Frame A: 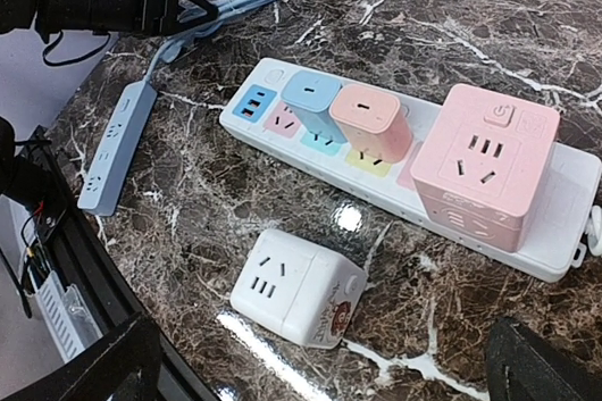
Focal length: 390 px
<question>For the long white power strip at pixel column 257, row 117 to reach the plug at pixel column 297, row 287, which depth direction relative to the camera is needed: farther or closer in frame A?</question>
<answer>closer</answer>
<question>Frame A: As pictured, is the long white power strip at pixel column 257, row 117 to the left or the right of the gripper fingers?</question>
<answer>left</answer>
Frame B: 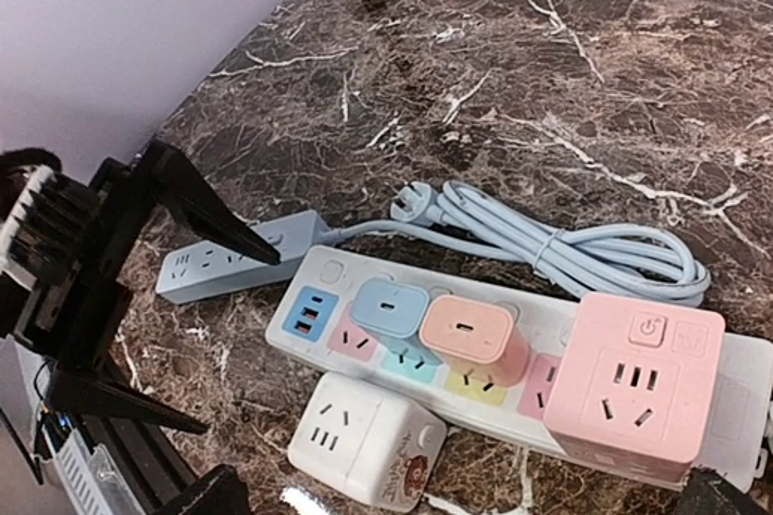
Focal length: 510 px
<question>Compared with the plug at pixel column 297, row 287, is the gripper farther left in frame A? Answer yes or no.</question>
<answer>no</answer>
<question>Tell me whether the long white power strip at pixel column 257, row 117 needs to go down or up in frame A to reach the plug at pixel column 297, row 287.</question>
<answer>down</answer>
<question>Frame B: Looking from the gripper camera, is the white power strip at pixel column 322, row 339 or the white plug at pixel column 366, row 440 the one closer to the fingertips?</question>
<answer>white plug</answer>
